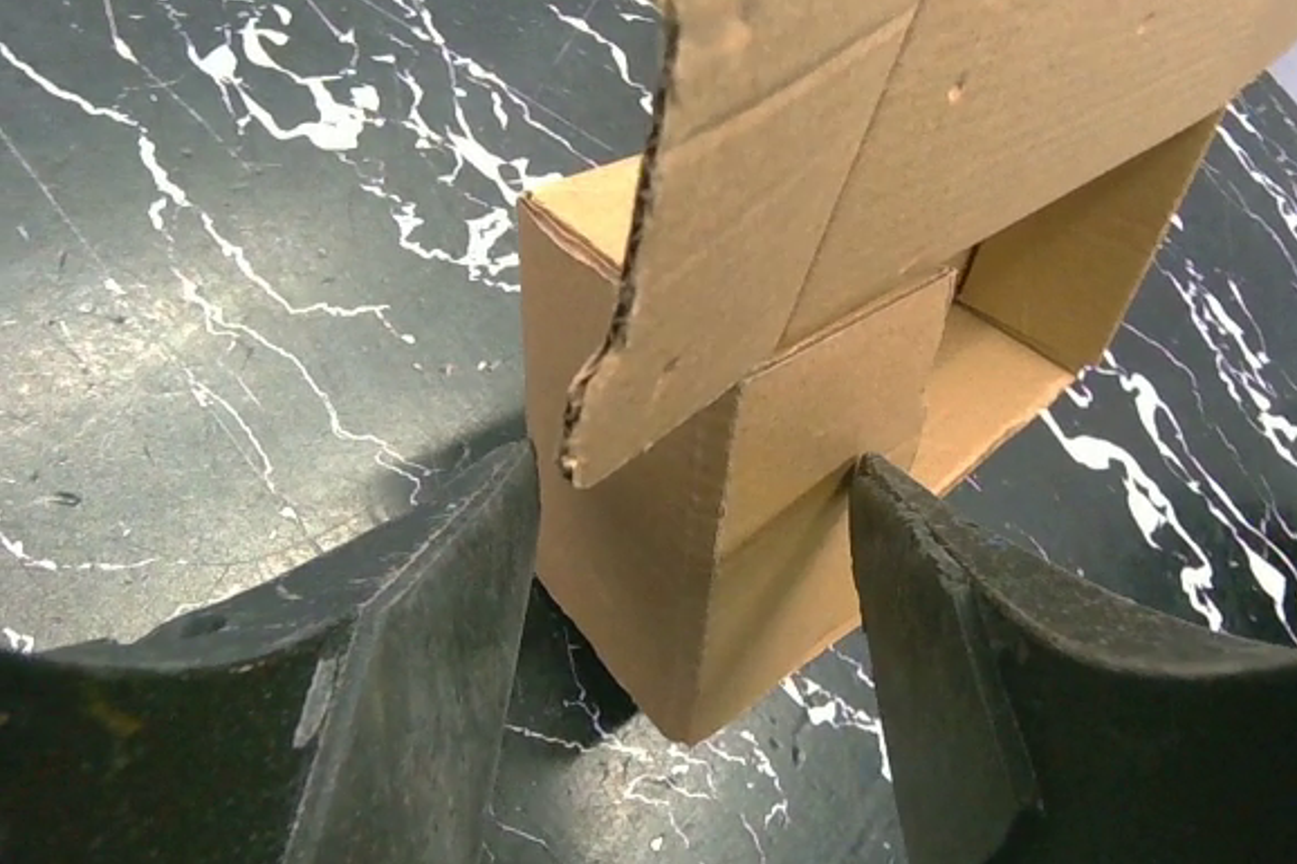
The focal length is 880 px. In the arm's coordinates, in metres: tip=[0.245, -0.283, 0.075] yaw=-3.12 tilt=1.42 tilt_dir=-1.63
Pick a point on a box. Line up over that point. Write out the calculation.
Box: pixel (963, 41)
Spot straight below the gripper: (688, 474)
Error right in the picture ≈ -0.008 m, ignoring height (the point only appears right of the landing spot because of the viewpoint)
Error up in the picture ≈ 0.018 m
Picture right, in the arm's axes = (cos(yaw), sin(yaw)) = (cos(-3.12), sin(-3.12)) = (-1.000, -0.022)
Picture up, in the arm's axes = (-sin(yaw), cos(yaw)) = (0.022, -1.000)
Move = error right · picture right + error up · picture up = -0.008 · (-1.000, -0.022) + 0.018 · (0.022, -1.000) = (0.008, -0.018) m
Target = tip + move = (0.245, -0.283) + (0.008, -0.018) = (0.253, -0.301) m
Distance to move = √(0.008² + (-0.018)²) = 0.01970 m
Lined up before moving (within 0.02 m)? 0.01970 < 0.02, so yes
